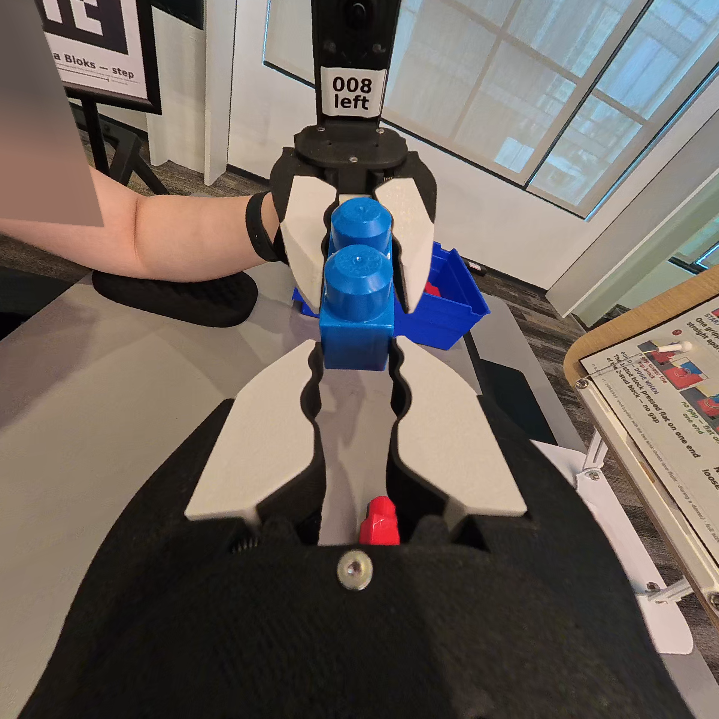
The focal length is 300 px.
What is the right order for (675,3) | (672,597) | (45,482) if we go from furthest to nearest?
(675,3) → (672,597) → (45,482)

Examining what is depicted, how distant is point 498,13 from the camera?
195.2 cm

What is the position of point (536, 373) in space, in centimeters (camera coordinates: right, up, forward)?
(34.9, -2.8, 59.6)

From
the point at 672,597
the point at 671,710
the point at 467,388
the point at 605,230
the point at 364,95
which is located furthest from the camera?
the point at 605,230

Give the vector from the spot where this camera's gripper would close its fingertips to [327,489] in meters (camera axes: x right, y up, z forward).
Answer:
(-0.030, -0.136, 0.155)

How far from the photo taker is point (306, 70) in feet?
6.977

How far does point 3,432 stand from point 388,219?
339mm

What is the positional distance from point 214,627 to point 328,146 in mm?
225

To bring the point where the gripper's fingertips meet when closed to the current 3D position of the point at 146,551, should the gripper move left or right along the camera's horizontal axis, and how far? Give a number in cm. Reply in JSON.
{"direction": "left", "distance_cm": 3.8}

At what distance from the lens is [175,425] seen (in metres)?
0.291

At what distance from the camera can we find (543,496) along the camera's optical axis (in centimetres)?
6.6

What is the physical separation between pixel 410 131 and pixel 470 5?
71.5cm

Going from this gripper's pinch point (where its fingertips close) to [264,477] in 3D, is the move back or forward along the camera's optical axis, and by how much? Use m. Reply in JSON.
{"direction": "back", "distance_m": 0.076}

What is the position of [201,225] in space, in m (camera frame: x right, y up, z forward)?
(-0.169, 0.142, 0.322)

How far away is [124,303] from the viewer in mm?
363

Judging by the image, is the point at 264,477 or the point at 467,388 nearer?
the point at 264,477

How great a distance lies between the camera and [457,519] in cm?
6.3

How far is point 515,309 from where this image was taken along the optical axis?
8.943ft

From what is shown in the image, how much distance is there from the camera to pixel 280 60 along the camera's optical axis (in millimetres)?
2090

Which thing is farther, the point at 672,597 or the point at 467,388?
the point at 672,597

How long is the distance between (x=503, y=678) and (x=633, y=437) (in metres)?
0.346

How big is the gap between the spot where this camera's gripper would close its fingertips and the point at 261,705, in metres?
0.119

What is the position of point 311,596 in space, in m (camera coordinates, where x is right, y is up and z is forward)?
(-0.008, -0.037, 0.047)

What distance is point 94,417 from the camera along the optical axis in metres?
0.271

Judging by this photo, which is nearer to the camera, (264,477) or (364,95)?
(264,477)

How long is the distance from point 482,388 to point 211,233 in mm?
443

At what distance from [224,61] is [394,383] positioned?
2.818m
